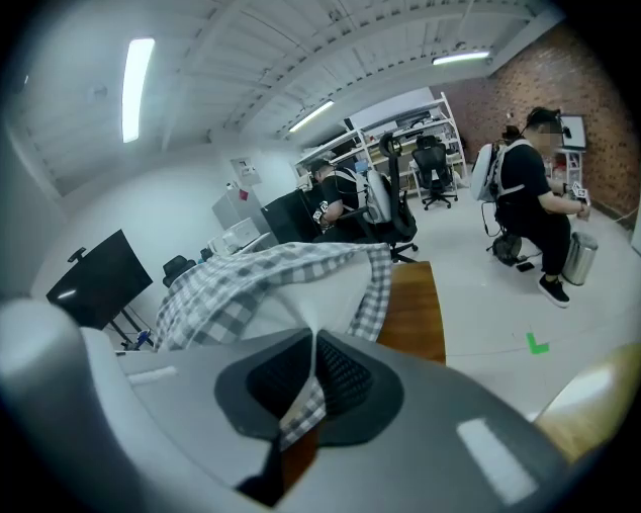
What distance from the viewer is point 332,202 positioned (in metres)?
1.142

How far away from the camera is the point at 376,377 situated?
65mm

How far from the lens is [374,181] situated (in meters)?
0.970

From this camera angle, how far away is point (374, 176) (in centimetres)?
97.1

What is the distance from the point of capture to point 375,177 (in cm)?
96.9

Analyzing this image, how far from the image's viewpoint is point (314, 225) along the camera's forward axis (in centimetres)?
188.4

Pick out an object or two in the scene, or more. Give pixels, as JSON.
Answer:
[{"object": "pillow", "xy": [316, 300]}]
